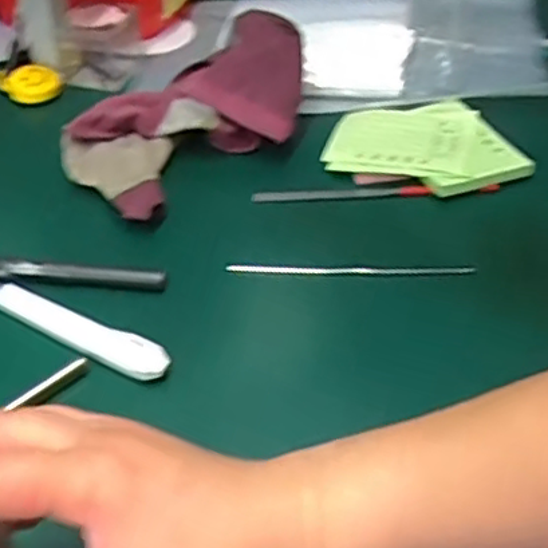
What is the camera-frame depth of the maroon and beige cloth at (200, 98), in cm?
55.8
